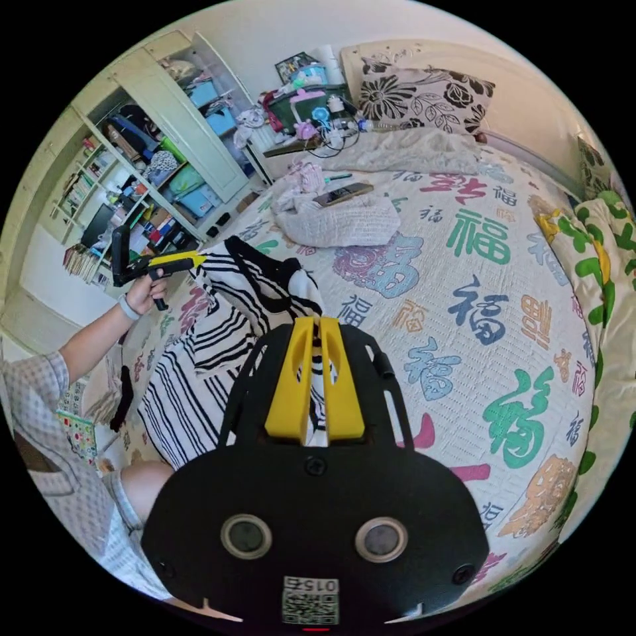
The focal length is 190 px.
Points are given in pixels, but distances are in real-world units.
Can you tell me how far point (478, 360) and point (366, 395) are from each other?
0.26 m

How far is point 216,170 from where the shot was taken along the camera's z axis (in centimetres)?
132.1

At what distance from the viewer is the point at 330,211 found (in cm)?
34.7

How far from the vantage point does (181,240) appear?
1495mm

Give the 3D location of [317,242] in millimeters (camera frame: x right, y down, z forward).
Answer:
(3, -175, 383)

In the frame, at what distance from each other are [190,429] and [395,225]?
24.75 inches

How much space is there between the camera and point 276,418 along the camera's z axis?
0.06 meters

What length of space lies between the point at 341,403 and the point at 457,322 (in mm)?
271

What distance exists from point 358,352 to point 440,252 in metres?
0.33

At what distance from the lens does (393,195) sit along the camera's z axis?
40.1 centimetres

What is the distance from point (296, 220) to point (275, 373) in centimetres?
40.7

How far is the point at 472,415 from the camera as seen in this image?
0.18 metres

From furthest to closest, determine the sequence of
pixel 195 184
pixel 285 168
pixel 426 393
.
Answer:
1. pixel 195 184
2. pixel 285 168
3. pixel 426 393

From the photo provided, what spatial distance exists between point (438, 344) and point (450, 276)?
0.418 feet

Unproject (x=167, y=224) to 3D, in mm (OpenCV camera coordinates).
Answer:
(-1432, -943, 1307)

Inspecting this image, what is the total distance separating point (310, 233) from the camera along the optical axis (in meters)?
0.39

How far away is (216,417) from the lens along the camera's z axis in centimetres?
31.9

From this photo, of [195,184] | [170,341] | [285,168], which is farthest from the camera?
[195,184]

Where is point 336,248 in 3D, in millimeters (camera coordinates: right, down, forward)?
(45, -163, 387)

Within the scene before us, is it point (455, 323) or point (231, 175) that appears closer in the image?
point (455, 323)

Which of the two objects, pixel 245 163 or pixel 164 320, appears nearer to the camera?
pixel 164 320

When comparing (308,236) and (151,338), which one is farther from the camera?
(151,338)

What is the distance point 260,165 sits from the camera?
1116 millimetres
